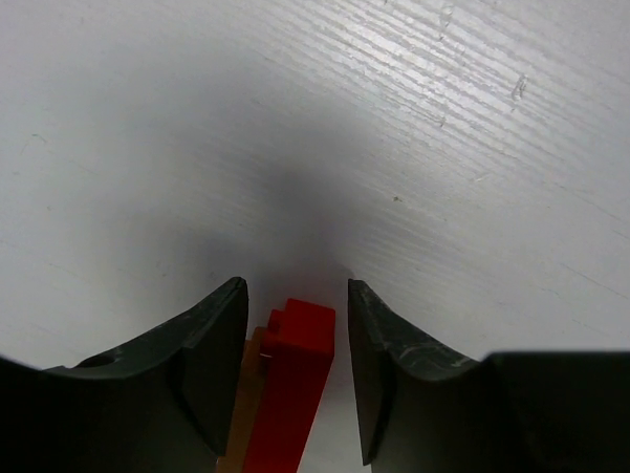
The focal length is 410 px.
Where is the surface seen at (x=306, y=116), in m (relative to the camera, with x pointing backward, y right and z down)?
(-0.139, -0.003, -0.040)

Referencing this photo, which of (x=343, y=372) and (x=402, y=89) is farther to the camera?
(x=343, y=372)

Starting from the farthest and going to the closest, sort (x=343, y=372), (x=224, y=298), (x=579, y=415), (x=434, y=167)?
(x=343, y=372)
(x=434, y=167)
(x=224, y=298)
(x=579, y=415)

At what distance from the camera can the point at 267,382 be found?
0.132 m

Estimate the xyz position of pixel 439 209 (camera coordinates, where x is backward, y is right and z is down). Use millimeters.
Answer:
(-146, 44, -10)

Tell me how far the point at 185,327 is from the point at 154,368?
28mm

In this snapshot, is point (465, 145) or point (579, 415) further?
point (465, 145)

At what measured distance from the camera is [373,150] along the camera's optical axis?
0.463 feet

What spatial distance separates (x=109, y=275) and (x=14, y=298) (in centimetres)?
4.5

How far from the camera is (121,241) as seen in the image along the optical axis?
156mm

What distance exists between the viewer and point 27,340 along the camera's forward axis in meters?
0.173

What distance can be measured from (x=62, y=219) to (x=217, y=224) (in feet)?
0.199

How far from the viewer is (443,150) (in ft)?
0.458

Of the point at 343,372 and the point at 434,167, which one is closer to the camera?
the point at 434,167

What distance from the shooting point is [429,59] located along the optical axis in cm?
13.2

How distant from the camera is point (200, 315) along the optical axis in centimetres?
10.4

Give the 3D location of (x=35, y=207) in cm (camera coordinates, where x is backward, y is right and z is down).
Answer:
(-15.4, -10.7, -1.1)

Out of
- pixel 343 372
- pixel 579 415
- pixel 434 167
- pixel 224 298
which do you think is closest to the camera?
pixel 579 415

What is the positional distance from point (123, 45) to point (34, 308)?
0.368 ft

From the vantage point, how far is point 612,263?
147 mm

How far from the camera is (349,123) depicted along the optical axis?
13.9cm

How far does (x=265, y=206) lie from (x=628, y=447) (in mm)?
129

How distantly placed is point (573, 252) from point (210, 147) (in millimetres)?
135
